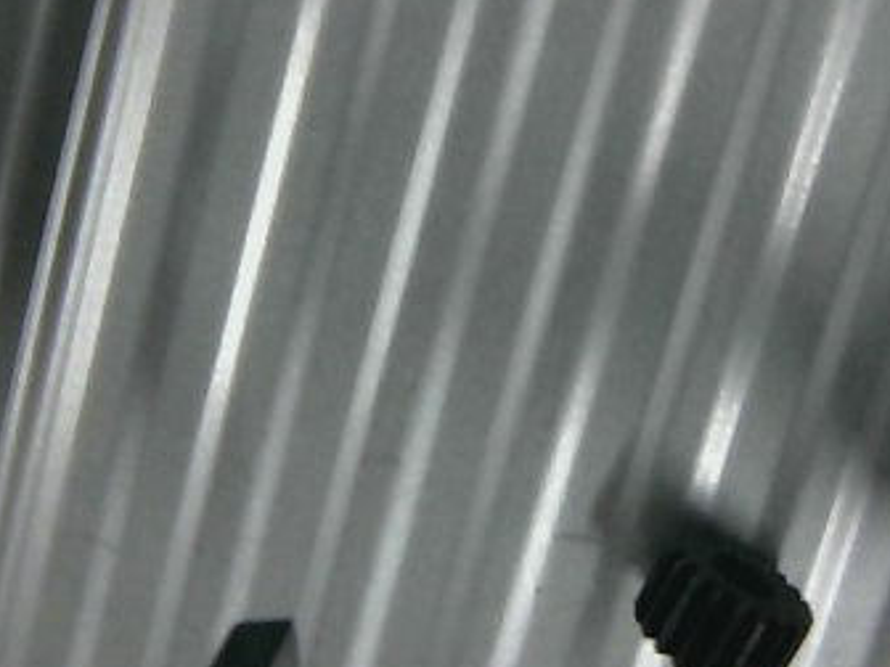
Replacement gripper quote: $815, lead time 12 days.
(1) how much further does the gripper need to advance to be level with the ribbed metal tray @ 382,93
Solution: Approximately 1.5cm.
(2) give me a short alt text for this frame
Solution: Close-up of a ribbed grey surface with dark parts at the edge
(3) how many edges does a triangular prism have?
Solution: A triangular prism has nine edges.
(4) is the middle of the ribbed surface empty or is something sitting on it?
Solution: empty
(5) Is the ribbed metal tray @ 382,93 located at the right of the gripper, in this picture? Write 1 for yes and 0 for no.
Solution: 0
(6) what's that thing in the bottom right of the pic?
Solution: It's a black, chunky part with ridges on it, possibly a gripper finger.
(7) From what the wrist cam shows, up or down to be dead-on the ribbed metal tray @ 382,93?
Solution: Up.
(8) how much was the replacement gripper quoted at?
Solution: The replacement gripper was quoted at $815.
